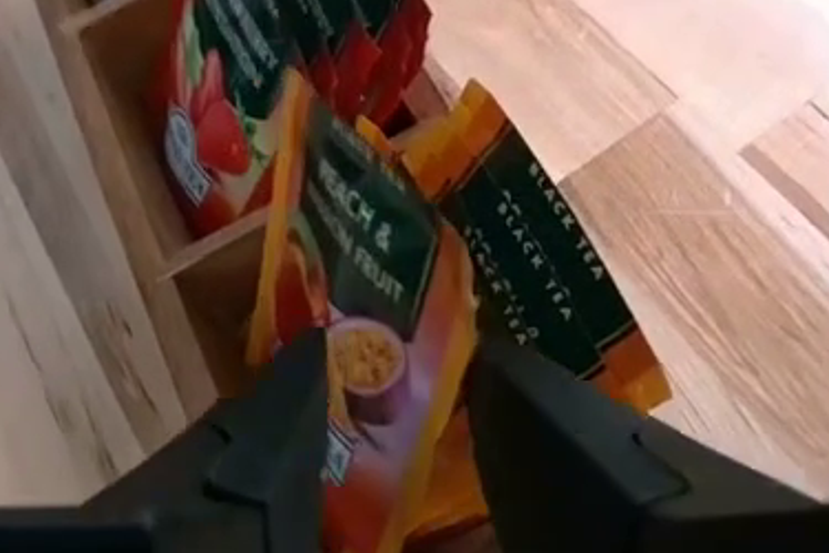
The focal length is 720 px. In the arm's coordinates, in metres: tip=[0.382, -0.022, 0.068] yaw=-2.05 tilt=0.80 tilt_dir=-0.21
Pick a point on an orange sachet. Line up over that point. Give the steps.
Orange sachet: at (361, 352)
Where the gripper would land: (413, 355)
Gap right in the picture ≈ -0.010 m
Gap up in the picture ≈ 0.002 m
Picture right, in the arm's axes = (cos(yaw), sin(yaw)) = (cos(-2.05), sin(-2.05)) = (-0.461, -0.887)
Picture up, in the arm's axes = (-sin(yaw), cos(yaw)) = (0.887, -0.461)
Move = gap right × picture right + gap up × picture up = -0.010 × (-0.461, -0.887) + 0.002 × (0.887, -0.461) = (0.006, 0.008) m
New position = tip + move = (0.382, -0.022) + (0.006, 0.008) = (0.388, -0.014) m
Length of the move = √(0.006² + 0.008²) = 0.010 m
Lined up to begin with (within 0.02 m)? 0.010 < 0.02, so yes
